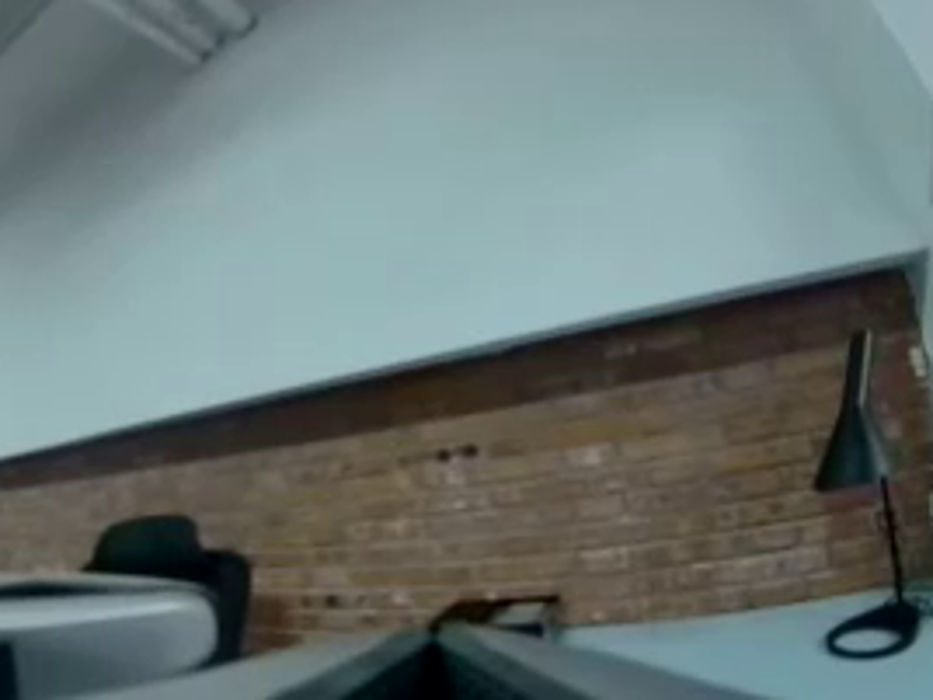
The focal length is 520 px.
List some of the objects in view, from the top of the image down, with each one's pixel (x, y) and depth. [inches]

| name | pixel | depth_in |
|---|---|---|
| black desk lamp | [854, 457] | 27.2 |
| black office chair | [144, 545] | 47.2 |

